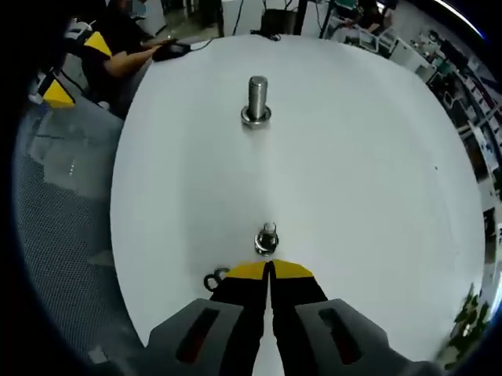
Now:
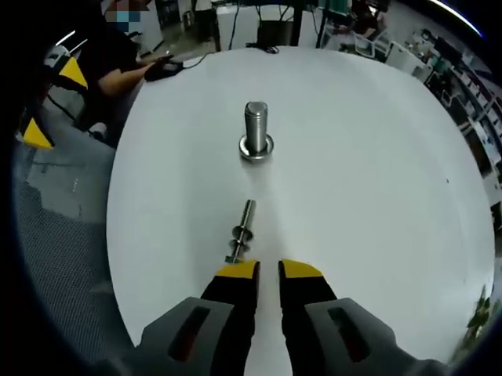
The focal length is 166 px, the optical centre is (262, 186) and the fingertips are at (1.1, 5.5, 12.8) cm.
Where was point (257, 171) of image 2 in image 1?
[256, 135]
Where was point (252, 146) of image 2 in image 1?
[253, 113]
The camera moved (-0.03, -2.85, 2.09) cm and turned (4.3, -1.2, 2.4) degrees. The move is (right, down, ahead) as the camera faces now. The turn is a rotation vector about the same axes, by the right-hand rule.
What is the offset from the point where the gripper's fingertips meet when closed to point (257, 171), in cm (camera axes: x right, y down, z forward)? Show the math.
Match in image 1: (256, 135)
Lens distortion: too large to triangulate
Depth ≈ 17.4 cm
Right of the camera = (x − centre x) × depth / focal length = (257 − 262) × 17.4 / 166 = -0.5 cm
Down from the camera = (y − centre y) × depth / focal length = (171 − 186) × 17.4 / 166 = -1.6 cm
From the fingertips = (right, down, depth) − fingertips = (-0.5, -1.6, 17.4) − (1.1, 5.5, 12.8) = (-1.6, -7.1, 4.6) cm
Between the fingers? no
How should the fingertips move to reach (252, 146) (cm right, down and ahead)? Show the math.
Match in image 1: (253, 113)
Lens distortion: too large to triangulate
Depth ≈ 16.0 cm
Right of the camera ≈ -0.9 cm
Down from the camera ≈ -4.0 cm
From the fingertips = (right, down, depth) − fingertips = (-0.9, -4.0, 16.0) − (1.1, 5.5, 12.8) = (-2.0, -9.5, 3.2) cm
Between the fingers? no
